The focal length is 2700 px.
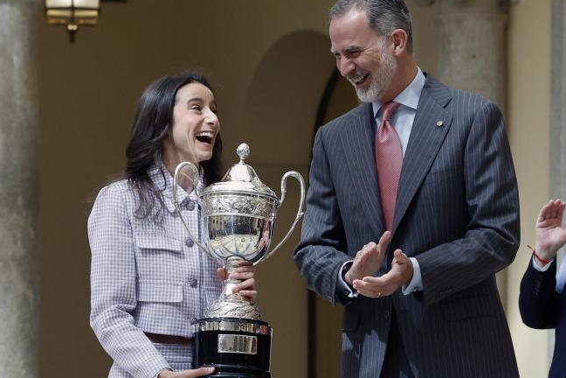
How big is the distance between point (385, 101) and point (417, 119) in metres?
0.17

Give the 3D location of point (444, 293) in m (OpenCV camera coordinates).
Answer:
(0.43, 0.28, 7.19)

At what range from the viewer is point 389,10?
7569 millimetres

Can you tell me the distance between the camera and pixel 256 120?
72.5 ft

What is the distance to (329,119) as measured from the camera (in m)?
22.4

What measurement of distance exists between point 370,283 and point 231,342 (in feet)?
2.13

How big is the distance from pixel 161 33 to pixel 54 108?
1.37m

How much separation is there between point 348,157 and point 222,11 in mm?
15337

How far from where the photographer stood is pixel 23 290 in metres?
15.4

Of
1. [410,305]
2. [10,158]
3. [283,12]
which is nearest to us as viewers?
[410,305]

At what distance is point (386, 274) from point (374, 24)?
0.88 m

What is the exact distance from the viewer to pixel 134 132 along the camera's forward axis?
8.04 m

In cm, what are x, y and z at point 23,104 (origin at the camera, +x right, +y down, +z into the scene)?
(-150, -49, 1557)

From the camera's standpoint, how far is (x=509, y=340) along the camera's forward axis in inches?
295

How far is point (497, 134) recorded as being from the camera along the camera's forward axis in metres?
7.46

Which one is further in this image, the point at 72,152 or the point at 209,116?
the point at 72,152

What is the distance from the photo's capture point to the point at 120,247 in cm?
761

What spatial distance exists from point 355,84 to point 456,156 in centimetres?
38

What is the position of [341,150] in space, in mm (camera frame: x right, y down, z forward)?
(167, -111, 7733)

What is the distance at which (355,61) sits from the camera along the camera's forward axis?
7509 millimetres

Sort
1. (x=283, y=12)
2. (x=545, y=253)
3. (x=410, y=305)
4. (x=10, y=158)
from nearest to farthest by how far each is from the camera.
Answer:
(x=410, y=305)
(x=545, y=253)
(x=10, y=158)
(x=283, y=12)

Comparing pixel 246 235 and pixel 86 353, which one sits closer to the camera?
pixel 246 235
